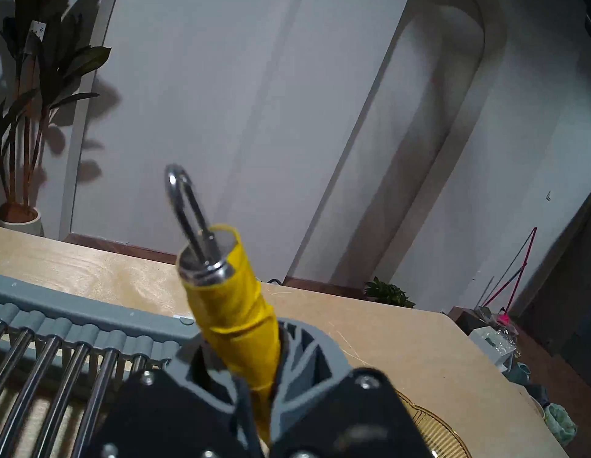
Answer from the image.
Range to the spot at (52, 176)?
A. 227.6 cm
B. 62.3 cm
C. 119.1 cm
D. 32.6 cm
C
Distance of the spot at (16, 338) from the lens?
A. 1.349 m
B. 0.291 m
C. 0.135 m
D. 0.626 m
C
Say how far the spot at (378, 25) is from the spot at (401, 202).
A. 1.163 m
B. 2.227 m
A
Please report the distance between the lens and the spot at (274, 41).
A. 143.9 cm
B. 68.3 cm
A
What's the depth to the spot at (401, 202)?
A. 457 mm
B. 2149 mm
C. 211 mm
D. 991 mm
B
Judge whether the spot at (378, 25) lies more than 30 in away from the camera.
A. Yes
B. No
A
